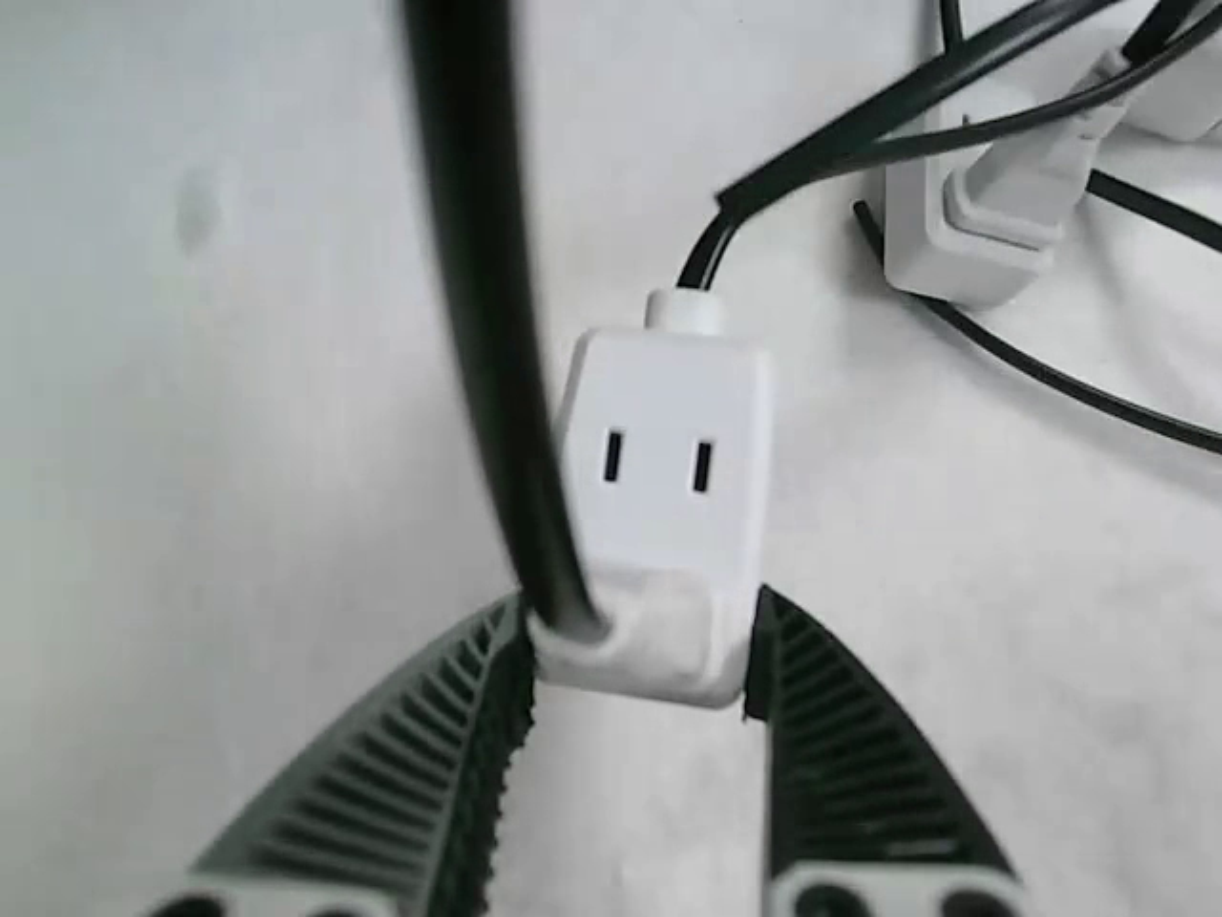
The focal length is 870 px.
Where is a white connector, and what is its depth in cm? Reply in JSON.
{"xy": [669, 402], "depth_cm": 12.5}
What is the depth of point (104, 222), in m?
0.21
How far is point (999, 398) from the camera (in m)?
0.17
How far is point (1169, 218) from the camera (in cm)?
16.9
